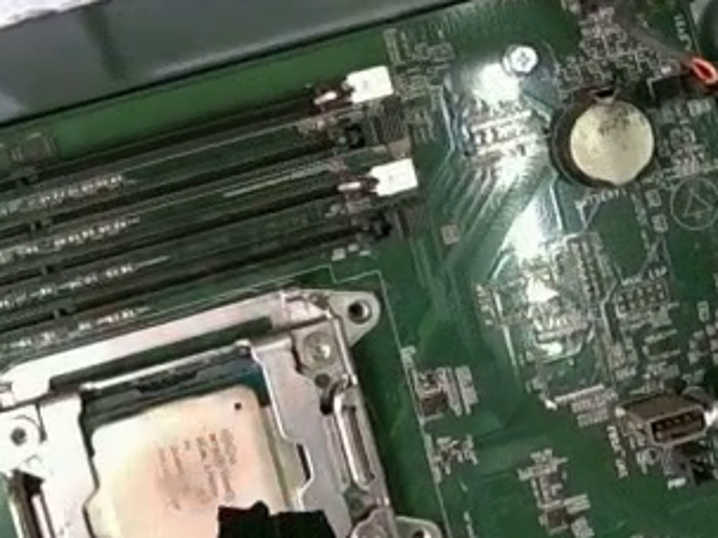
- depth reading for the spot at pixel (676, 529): 0.243m.
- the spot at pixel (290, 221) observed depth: 0.215m.
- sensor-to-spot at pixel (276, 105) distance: 0.211m.
